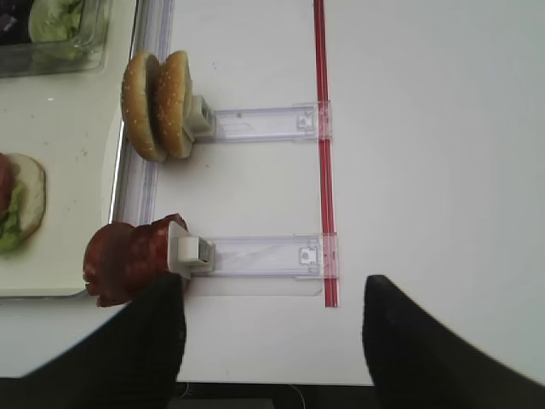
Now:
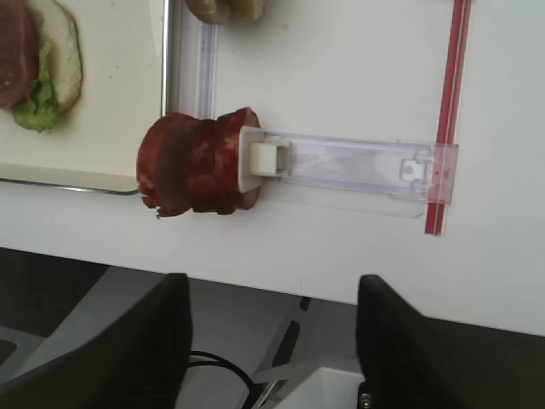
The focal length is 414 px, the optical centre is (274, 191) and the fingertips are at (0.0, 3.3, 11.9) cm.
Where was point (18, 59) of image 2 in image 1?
out of view
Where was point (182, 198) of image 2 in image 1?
[121, 289]
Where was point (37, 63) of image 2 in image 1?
[8, 199]
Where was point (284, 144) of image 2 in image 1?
[208, 242]
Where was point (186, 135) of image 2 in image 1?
[127, 236]
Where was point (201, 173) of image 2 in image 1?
[137, 261]
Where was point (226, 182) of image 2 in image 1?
[158, 264]
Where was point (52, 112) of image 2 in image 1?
[14, 237]
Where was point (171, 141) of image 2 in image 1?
[114, 238]
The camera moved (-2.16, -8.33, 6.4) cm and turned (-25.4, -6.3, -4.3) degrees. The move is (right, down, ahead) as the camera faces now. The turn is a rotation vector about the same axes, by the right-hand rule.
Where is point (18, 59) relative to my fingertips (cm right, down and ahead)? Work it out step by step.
Same point in image 1: out of view, so can't triangulate
Estimated depth: about 28.4 cm
Right of the camera: about -17.4 cm
Down from the camera: about -9.0 cm
Offset = (right, down, depth) - fingertips = (-17.4, -9.0, 28.4) - (0.0, 3.3, 11.9) = (-17.4, -12.3, 16.5) cm
Would the fingertips close on that exact spot? no
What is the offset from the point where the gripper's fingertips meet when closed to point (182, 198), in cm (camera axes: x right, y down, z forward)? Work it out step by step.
Same point in image 1: (121, 289)
Lens distortion: small
With the camera's turn undone = (121, 289) rotated by (25.4, 6.3, 4.3) degrees = (172, 92)
Parallax in y = 92 - 198 = -106 px
Pixels from centre = 92 - 191 = -99 px
Depth = (focal length * move down - pixels from centre * move ahead) / parallax = (414 * (-8.33) - (-99) * 6.4) / (-106) = (-3448.62 - (-633.6)) / (-106) = -2815.02 / (-106) = 26.6 cm
Right of the camera = (x - centre x) * depth / focal length = (182 - 274) * 26.6 / 414 = -5.9 cm
Down from the camera = (y - centre y) * depth / focal length = (198 - 191) * 26.6 / 414 = 0.4 cm
Offset = (right, down, depth) - fingertips = (-5.9, 0.4, 26.6) - (0.0, 3.3, 11.9) = (-5.9, -2.9, 14.7) cm
Would the fingertips close on that exact spot? no
